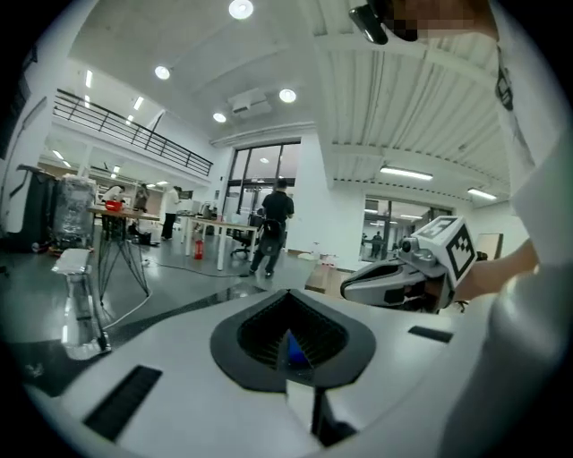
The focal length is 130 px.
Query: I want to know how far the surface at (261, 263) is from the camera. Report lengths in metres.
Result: I'd estimate 2.839 m.
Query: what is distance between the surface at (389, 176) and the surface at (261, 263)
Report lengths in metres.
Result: Roughly 3.981 m in a straight line.
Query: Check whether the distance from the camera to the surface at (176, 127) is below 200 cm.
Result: Nope.
